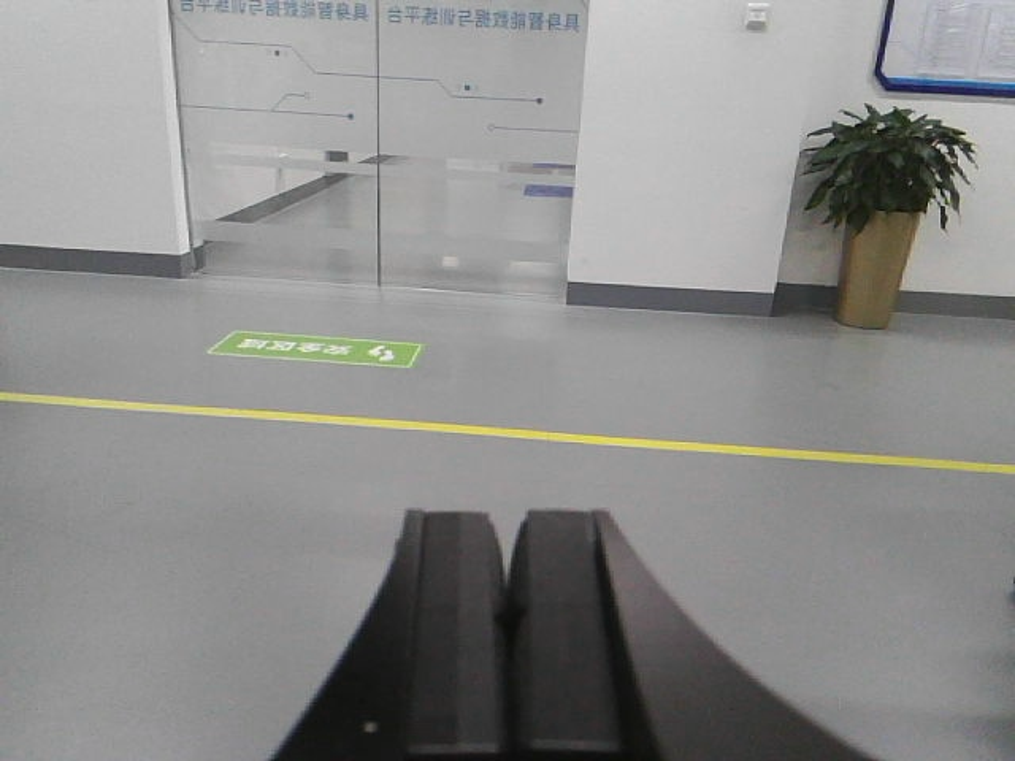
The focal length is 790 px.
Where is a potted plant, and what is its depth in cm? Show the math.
Location: (890, 165)
Edges: (874, 326), (896, 109)
Apparent size = √((896 − 874)² + (326 − 109)²) = 218 px
Real size ≈ 93.6 cm
Distance from the camera = focal length × real size ÷ apparent size = 790 × 93.6 ÷ 218 = 339.2 cm
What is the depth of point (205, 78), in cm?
351.6
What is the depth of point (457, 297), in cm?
366.6
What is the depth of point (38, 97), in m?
3.519
